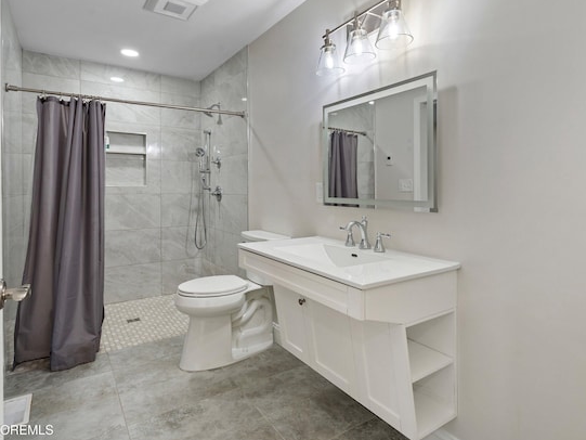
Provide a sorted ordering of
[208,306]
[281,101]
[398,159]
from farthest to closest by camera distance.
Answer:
[281,101] > [208,306] > [398,159]

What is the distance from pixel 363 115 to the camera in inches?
76.2

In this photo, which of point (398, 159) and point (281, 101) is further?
point (281, 101)

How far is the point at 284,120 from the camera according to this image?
2.67 m

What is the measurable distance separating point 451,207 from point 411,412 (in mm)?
846

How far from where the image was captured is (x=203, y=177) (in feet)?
13.6

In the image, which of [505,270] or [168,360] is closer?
[505,270]

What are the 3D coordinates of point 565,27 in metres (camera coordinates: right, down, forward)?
(0.90, -0.64, 1.19)

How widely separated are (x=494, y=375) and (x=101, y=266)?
2517mm

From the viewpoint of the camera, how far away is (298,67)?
98.3 inches

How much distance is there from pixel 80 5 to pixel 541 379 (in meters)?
3.39

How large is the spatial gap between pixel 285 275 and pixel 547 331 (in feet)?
3.39

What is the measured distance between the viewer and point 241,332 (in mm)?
2581

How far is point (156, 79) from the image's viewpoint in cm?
394

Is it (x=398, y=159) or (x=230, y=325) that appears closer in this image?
(x=398, y=159)

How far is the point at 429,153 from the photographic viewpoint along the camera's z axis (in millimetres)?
1599

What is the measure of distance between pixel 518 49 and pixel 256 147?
2113mm

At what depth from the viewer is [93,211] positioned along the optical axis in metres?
2.57

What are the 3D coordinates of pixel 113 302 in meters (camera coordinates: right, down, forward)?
(-1.89, 0.87, 3.78)

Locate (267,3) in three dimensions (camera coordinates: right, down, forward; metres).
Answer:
(-0.18, -1.50, 2.49)

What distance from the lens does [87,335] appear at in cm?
249

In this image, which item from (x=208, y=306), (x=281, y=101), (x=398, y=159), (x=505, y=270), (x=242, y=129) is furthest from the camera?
(x=242, y=129)

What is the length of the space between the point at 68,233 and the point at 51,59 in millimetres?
2016
